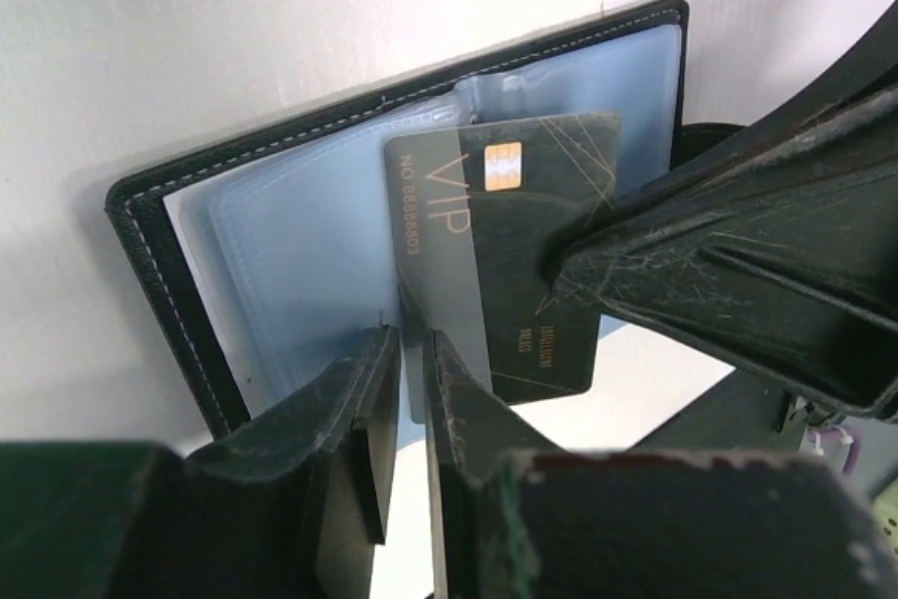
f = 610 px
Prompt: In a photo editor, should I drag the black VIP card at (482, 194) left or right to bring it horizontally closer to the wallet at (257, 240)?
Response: left

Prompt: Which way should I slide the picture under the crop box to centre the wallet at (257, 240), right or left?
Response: right

